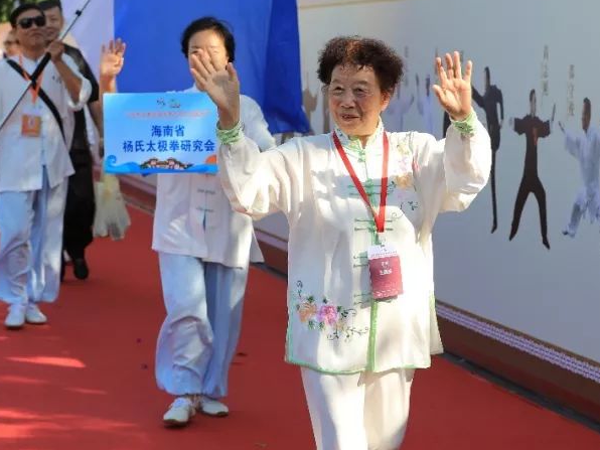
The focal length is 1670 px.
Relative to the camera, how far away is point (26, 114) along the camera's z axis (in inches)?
424

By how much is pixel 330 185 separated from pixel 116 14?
153 inches

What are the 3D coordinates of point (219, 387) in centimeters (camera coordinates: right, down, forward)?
(-40, 82, 847)

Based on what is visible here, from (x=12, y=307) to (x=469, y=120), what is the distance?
646 centimetres

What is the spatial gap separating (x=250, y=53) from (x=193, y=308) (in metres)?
1.75

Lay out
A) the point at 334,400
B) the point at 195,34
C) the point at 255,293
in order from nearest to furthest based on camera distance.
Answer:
the point at 334,400 → the point at 195,34 → the point at 255,293

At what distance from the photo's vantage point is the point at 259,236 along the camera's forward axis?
51.7 feet

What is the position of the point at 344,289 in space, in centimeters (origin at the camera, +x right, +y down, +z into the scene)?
(15, 22, 558)

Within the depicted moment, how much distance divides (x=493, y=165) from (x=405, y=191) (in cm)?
436

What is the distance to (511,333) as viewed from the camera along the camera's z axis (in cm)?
955

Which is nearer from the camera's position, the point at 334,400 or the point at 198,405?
the point at 334,400

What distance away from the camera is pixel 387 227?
18.3ft

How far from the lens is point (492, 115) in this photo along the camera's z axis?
32.6ft

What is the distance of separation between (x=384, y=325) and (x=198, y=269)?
8.90 ft

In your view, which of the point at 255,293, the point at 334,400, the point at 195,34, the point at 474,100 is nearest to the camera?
the point at 334,400

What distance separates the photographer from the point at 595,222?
27.9 ft

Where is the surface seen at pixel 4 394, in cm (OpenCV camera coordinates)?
(-159, 91, 906)

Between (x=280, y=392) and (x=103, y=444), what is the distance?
1.53 m

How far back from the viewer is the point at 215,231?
322 inches

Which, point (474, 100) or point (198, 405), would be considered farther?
point (474, 100)

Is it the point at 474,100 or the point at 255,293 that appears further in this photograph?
the point at 255,293

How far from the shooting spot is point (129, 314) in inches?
468

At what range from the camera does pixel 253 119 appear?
7.93m
